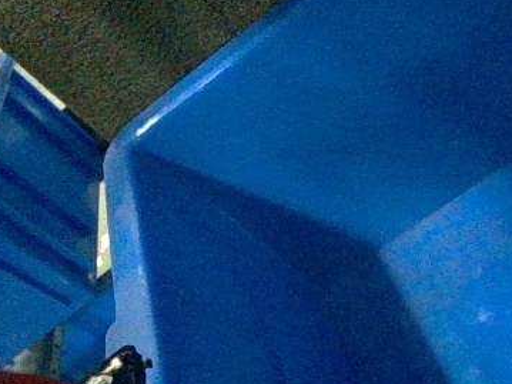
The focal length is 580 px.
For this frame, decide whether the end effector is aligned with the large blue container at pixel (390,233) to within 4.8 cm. no
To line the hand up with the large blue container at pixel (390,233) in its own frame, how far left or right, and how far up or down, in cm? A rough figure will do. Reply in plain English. The in-plane displacement from the gripper axis to the large blue container at pixel (390,233) amounts to 3 cm to the right and 11 cm down.
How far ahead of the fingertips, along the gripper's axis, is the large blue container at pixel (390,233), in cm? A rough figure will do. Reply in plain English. For the fingertips to be even with the large blue container at pixel (390,233), the arm must advance 23 cm.
